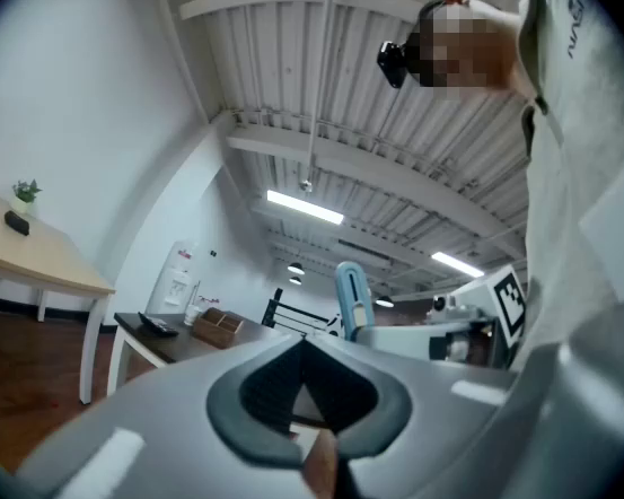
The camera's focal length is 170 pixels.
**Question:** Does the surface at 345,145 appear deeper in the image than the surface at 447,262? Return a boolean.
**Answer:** False

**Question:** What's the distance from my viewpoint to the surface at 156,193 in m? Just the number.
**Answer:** 1.23

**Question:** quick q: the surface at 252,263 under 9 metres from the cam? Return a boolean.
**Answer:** True

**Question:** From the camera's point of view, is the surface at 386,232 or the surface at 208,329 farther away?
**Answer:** surface at 386,232

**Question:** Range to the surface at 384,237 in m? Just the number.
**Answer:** 3.34

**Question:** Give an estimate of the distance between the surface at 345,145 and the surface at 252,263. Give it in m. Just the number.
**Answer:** 3.82

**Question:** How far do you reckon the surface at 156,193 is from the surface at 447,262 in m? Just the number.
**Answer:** 3.78

